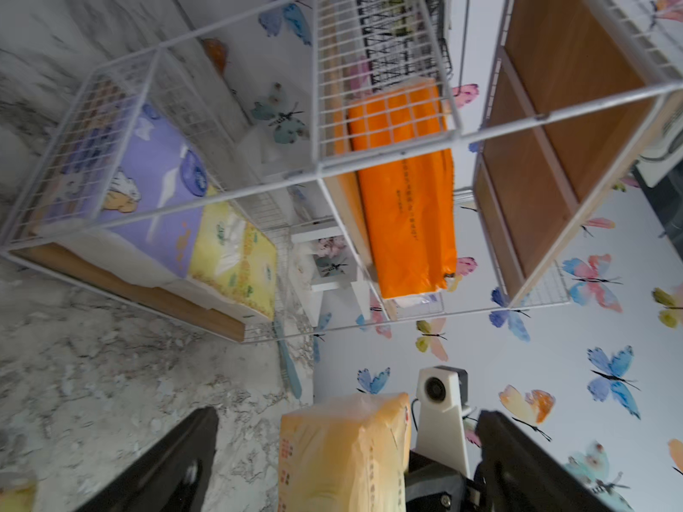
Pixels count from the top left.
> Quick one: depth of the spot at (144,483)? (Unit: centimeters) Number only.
6.5
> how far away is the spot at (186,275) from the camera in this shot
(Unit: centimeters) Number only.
27.3
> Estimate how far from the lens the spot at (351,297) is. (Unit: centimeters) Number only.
89.3
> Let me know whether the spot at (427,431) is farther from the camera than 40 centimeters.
no
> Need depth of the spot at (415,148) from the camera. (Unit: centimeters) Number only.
14.7
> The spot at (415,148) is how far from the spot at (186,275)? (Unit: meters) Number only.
0.234
